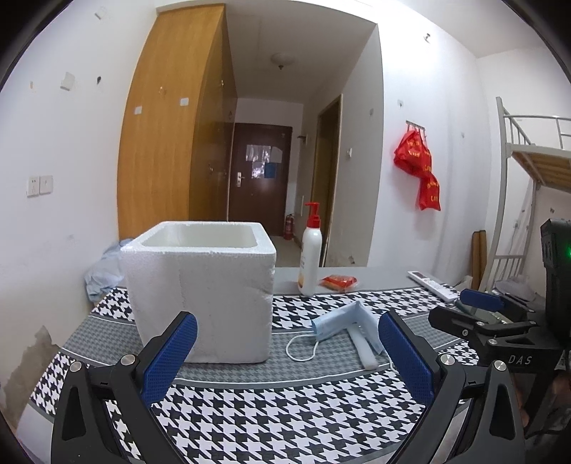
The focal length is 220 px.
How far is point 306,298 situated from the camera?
0.46 metres

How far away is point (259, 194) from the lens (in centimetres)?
384.8

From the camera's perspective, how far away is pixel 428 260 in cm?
163.7

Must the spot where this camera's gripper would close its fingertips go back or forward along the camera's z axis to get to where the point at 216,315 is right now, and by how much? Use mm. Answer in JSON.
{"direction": "forward", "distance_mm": 103}

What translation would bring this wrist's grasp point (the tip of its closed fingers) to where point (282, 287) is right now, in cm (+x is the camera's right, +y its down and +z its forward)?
(-1.1, 5.7, 37.4)

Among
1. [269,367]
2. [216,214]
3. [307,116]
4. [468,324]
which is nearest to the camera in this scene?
[468,324]

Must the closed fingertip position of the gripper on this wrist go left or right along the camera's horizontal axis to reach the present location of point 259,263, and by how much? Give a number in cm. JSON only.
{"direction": "left", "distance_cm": 2.9}

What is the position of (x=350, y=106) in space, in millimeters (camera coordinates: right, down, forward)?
(606, -1345, 1711)

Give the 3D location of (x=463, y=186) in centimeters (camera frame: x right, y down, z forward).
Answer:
(165.1, -57.3, 150.3)

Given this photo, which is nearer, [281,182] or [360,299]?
[360,299]

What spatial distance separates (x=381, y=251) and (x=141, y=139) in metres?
1.90

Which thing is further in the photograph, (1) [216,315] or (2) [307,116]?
(2) [307,116]

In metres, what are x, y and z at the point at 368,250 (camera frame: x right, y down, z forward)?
(0.591, 0.017, 1.526)

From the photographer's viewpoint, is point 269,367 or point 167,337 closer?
point 167,337

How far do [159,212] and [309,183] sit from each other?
2.19 metres

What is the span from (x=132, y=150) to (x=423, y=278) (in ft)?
5.75

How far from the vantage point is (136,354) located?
236 mm

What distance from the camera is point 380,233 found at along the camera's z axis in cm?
148.3

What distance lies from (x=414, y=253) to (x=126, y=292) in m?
1.85

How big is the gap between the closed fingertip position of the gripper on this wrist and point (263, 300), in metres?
0.12

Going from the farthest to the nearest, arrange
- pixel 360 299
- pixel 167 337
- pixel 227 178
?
pixel 227 178 → pixel 360 299 → pixel 167 337

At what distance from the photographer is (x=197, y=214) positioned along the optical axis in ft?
5.25

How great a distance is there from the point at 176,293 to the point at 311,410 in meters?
0.20

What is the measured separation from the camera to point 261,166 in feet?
12.16

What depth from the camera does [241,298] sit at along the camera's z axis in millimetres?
234

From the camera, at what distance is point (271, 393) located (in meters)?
0.22

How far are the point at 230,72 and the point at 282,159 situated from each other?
190.1 cm
